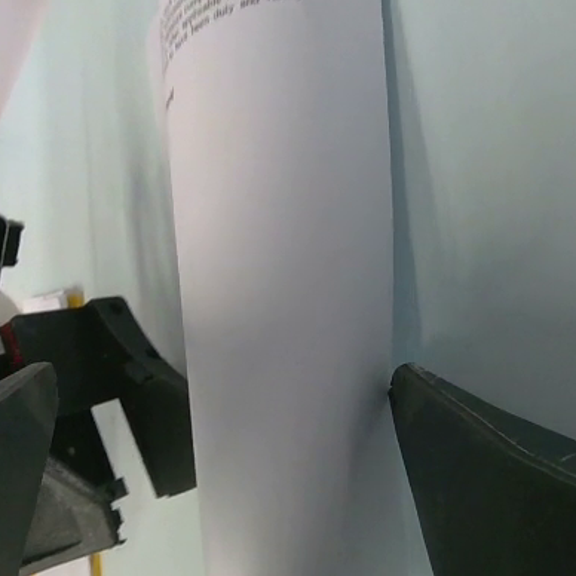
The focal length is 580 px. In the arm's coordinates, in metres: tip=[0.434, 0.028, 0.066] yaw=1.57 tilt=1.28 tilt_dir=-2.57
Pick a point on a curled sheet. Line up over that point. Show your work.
Curled sheet: pixel (281, 244)
Where the gripper would land: (223, 372)
Offset right in the picture: about 0.018 m
Offset up in the picture: about 0.031 m
Picture right, in the arm's axes = (cos(yaw), sin(yaw)) = (cos(1.57), sin(1.57)) = (0.001, 1.000)
Picture up, in the arm's axes = (-sin(yaw), cos(yaw)) = (-1.000, 0.001)
Move = offset right * picture right + offset up * picture up = 0.018 * (0.001, 1.000) + 0.031 * (-1.000, 0.001) = (-0.031, 0.018) m
Goal = tip + move = (0.434, 0.028) + (-0.031, 0.018) = (0.403, 0.046) m
Distance to move = sqrt((-0.031)^2 + 0.018^2) = 0.036 m
Lined up already (within 0.02 m)? 0.036 >= 0.02, so no
